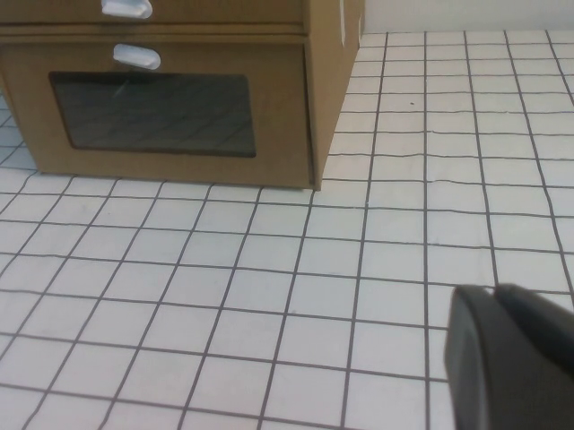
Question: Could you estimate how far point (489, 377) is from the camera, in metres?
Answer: approx. 0.066 metres

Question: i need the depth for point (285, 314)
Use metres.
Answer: approx. 0.392 metres

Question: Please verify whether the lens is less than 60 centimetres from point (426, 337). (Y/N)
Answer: Y

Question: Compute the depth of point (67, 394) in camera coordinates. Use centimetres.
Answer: approx. 36.1 centimetres

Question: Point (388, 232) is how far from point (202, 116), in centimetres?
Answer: approx. 18.9 centimetres

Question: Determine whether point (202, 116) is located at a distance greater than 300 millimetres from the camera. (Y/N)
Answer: Y

